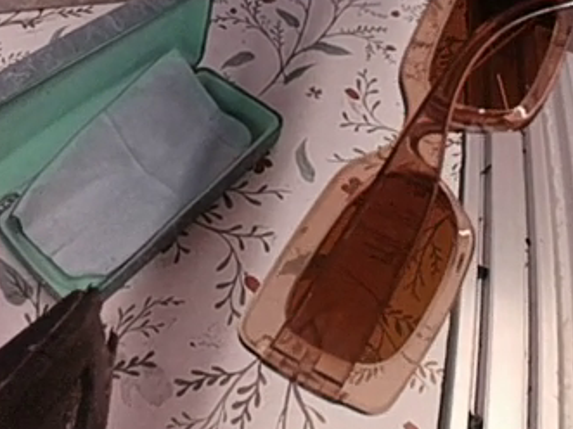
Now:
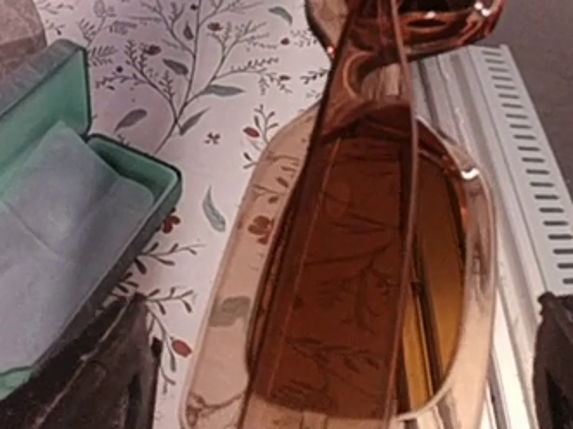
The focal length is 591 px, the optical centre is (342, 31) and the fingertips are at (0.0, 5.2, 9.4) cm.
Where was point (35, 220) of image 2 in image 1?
[134, 138]
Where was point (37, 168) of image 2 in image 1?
[144, 90]
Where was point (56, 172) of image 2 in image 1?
[162, 96]
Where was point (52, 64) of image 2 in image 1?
out of view
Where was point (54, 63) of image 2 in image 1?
out of view
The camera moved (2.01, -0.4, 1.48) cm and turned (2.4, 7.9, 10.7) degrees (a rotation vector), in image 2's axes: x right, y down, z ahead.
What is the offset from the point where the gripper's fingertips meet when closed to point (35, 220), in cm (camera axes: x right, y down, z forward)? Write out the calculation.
Match in image 1: (134, 138)
Lens distortion: too large to triangulate
Depth by eye ≈ 26.5 cm
Right of the camera ≈ -15.8 cm
Down from the camera ≈ 9.7 cm
Offset = (right, down, depth) − fingertips = (-15.8, 9.7, 26.5) − (0.0, 5.2, 9.4) = (-15.8, 4.5, 17.1) cm
Is that point where the fingertips would close? no
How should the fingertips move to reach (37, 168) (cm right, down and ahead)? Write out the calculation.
Match in image 1: (144, 90)
Lens distortion: too large to triangulate
Depth by eye ≈ 27.8 cm
Right of the camera ≈ -16.1 cm
Down from the camera ≈ 7.3 cm
Offset = (right, down, depth) − fingertips = (-16.1, 7.3, 27.8) − (0.0, 5.2, 9.4) = (-16.1, 2.1, 18.4) cm
Is that point where the fingertips would close? no
